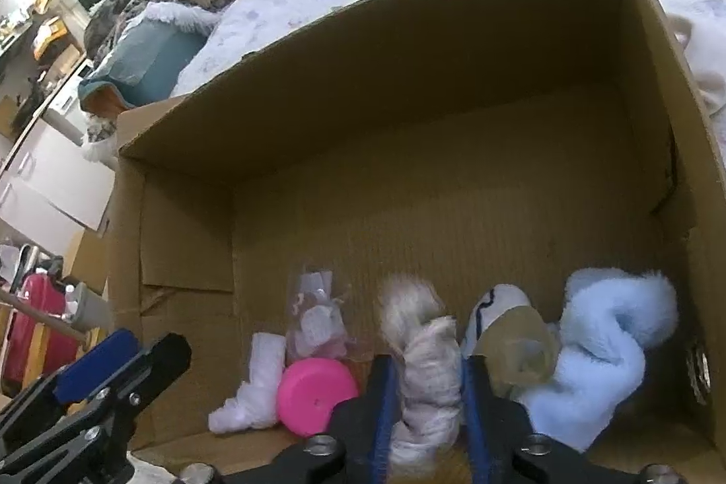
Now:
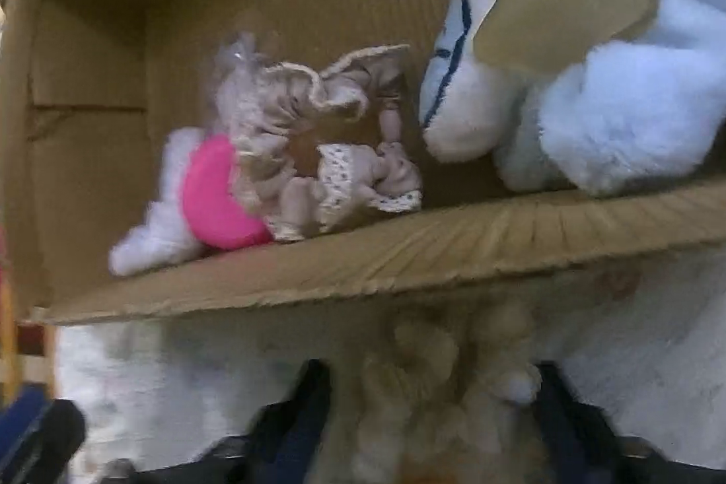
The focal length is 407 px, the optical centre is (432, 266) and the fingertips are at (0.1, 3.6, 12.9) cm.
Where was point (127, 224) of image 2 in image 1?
[223, 396]
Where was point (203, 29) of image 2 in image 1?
[286, 241]
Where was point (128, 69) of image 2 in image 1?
[219, 255]
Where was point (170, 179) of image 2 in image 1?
[258, 370]
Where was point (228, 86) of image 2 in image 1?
[312, 316]
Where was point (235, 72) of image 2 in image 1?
[318, 307]
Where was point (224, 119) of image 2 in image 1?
[308, 341]
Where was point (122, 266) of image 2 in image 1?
[216, 426]
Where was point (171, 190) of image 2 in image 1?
[259, 379]
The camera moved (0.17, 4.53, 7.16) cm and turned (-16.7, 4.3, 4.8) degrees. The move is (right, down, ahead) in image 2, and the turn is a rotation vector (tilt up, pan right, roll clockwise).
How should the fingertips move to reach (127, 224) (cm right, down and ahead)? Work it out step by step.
In image 1: (223, 396)
Lens distortion: too large to triangulate
Depth by eye ≈ 16.6 cm
Right of the camera ≈ -15.7 cm
Down from the camera ≈ -2.1 cm
Offset = (right, down, depth) - fingertips = (-15.7, -2.1, 16.6) - (0.1, 3.6, 12.9) = (-15.8, -5.7, 3.7) cm
Between the fingers? no
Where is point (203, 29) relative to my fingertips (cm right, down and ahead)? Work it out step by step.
In image 1: (286, 241)
Lens distortion: too large to triangulate
Depth by eye ≈ 15.6 cm
Right of the camera ≈ -11.6 cm
Down from the camera ≈ -12.0 cm
Offset = (right, down, depth) - fingertips = (-11.6, -12.0, 15.6) - (0.1, 3.6, 12.9) = (-11.7, -15.6, 2.7) cm
Between the fingers? no
